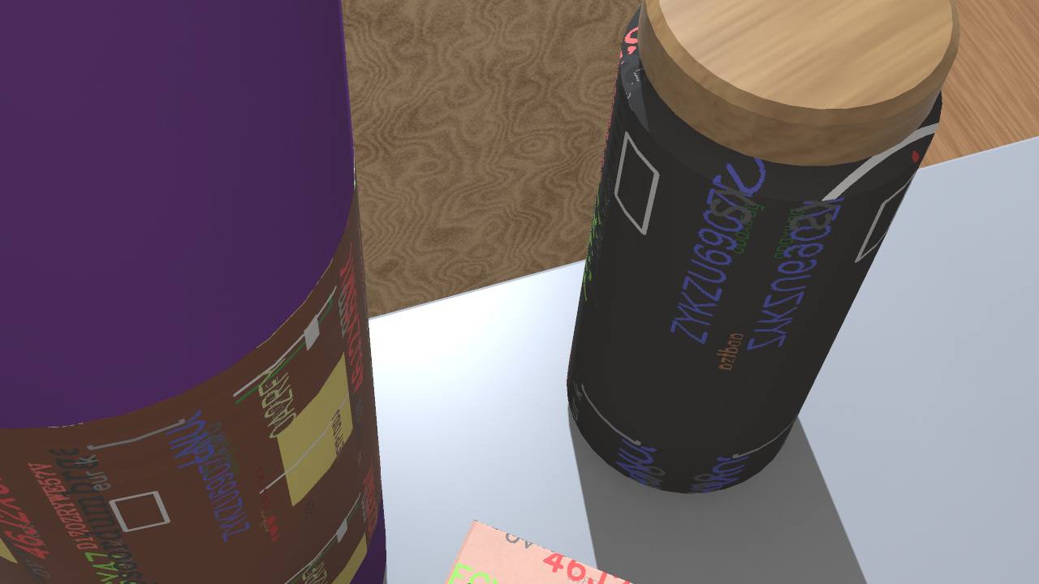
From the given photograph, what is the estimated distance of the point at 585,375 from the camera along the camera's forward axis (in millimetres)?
331

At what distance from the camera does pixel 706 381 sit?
0.294 meters

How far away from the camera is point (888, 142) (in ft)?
0.768

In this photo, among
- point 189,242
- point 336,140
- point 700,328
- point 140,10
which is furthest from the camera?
point 700,328

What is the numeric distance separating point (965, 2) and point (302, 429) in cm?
140.2

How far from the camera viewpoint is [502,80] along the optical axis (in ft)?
2.846

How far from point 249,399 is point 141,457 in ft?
0.058

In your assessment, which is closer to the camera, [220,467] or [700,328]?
[220,467]

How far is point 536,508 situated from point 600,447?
2.4 centimetres

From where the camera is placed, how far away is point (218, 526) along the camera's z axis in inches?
8.70

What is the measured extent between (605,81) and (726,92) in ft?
2.263

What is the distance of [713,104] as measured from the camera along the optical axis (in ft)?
0.751

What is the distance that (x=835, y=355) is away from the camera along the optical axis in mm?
376

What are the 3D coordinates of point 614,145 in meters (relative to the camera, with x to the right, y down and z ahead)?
(0.019, -0.030, 0.264)

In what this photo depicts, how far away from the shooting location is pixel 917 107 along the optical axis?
0.755 feet

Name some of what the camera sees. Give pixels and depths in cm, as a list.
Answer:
- jar [742, 219]: 24.5 cm

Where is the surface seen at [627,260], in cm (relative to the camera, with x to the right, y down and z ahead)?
(2.3, -0.7, 27.8)

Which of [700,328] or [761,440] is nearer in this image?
[700,328]
